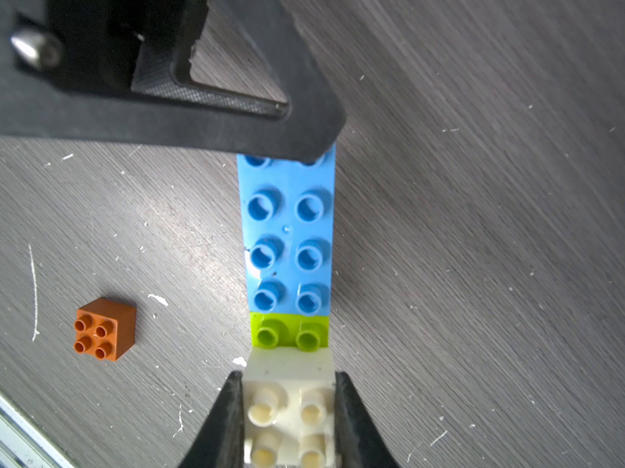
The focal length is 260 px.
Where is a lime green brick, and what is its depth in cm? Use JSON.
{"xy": [291, 330], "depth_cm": 9.3}
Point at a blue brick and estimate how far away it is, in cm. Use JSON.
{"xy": [286, 190], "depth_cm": 8.4}
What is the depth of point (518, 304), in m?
0.17
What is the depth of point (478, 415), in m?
0.18
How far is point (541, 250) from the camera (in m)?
0.16
